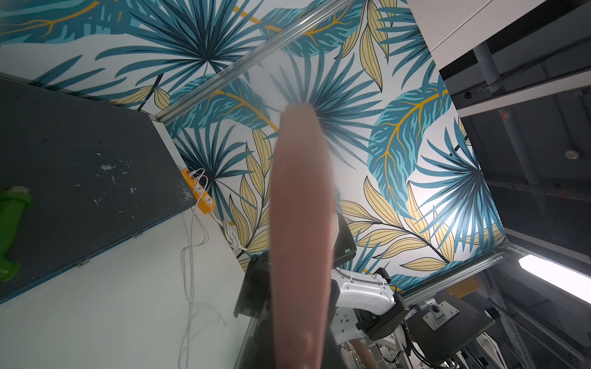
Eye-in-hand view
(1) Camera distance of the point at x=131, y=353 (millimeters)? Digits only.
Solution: 339
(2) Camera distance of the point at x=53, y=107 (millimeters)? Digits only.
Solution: 366
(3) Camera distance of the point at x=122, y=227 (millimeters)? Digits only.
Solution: 383
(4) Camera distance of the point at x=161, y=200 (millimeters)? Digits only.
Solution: 502
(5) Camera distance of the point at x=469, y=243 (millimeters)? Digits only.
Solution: 784
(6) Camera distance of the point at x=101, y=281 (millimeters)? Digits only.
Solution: 347
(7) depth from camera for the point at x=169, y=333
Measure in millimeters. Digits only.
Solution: 415
